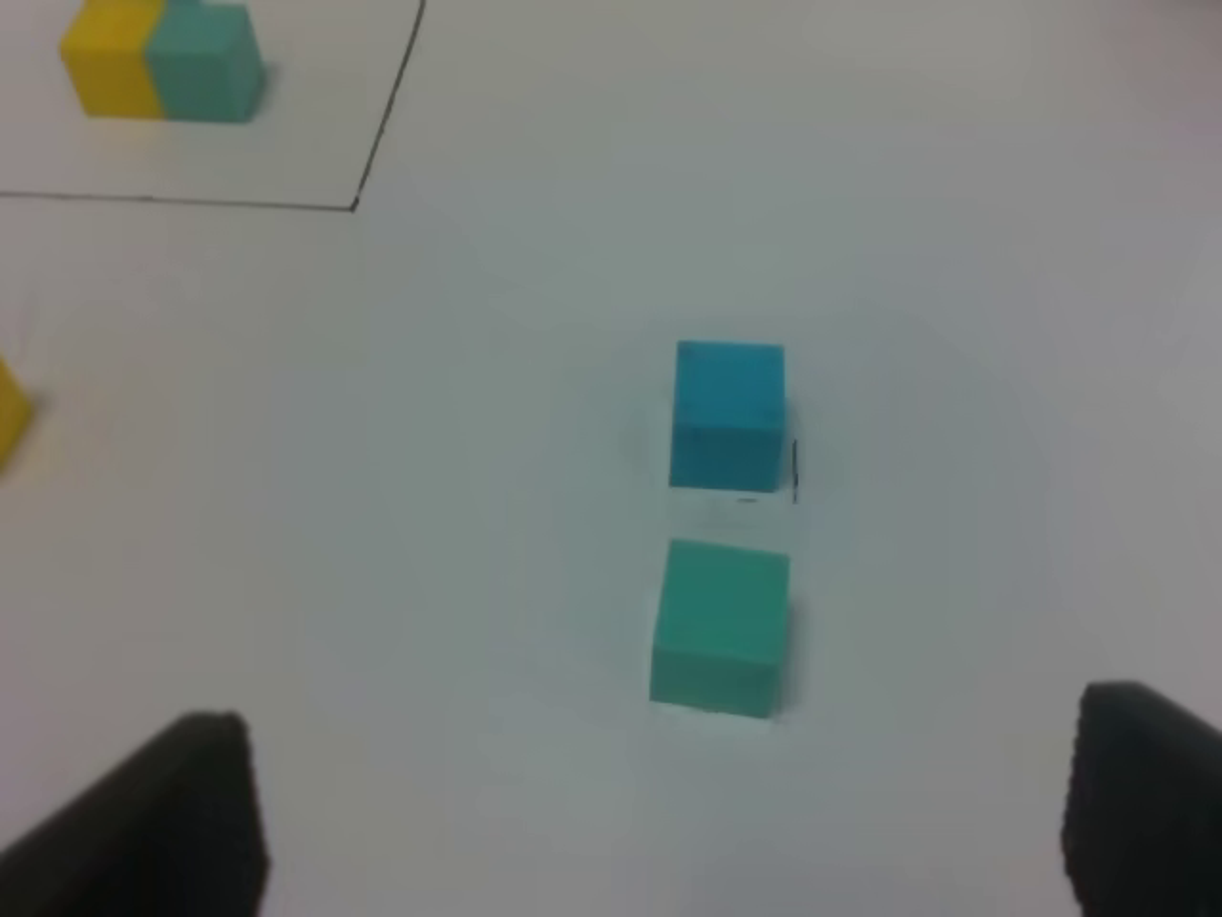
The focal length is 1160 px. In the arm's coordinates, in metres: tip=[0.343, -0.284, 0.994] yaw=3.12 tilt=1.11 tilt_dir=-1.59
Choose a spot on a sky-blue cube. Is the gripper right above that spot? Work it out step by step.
Sky-blue cube: at (728, 411)
Where the gripper would land: below the image
Offset right in the image ≈ 0.047 m
Offset up in the image ≈ 0.230 m
Image right, in the arm's axes = (cos(yaw), sin(yaw)) = (cos(3.12), sin(3.12)) = (-1.000, 0.022)
Image up, in the arm's axes = (-sin(yaw), cos(yaw)) = (-0.022, -1.000)
Move = offset right * image right + offset up * image up = 0.047 * (-1.000, 0.022) + 0.230 * (-0.022, -1.000) = (-0.052, -0.229) m
Target = tip + move = (0.343, -0.284) + (-0.052, -0.229) = (0.291, -0.513) m
Distance to move = sqrt((-0.052)^2 + (-0.229)^2) = 0.235 m
Lined up (within 0.02 m)? 0.235 >= 0.02, so no
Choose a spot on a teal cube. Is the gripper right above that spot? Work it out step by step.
Teal cube: at (722, 627)
Where the gripper would land: below the image
Offset right in the image ≈ 0.039 m
Offset up in the image ≈ 0.143 m
Image right, in the arm's axes = (cos(yaw), sin(yaw)) = (cos(3.12), sin(3.12)) = (-1.000, 0.022)
Image up, in the arm's axes = (-sin(yaw), cos(yaw)) = (-0.022, -1.000)
Move = offset right * image right + offset up * image up = 0.039 * (-1.000, 0.022) + 0.143 * (-0.022, -1.000) = (-0.042, -0.142) m
Target = tip + move = (0.343, -0.284) + (-0.042, -0.142) = (0.301, -0.426) m
Distance to move = sqrt((-0.042)^2 + (-0.142)^2) = 0.148 m
Lined up (within 0.02 m)? 0.148 >= 0.02, so no
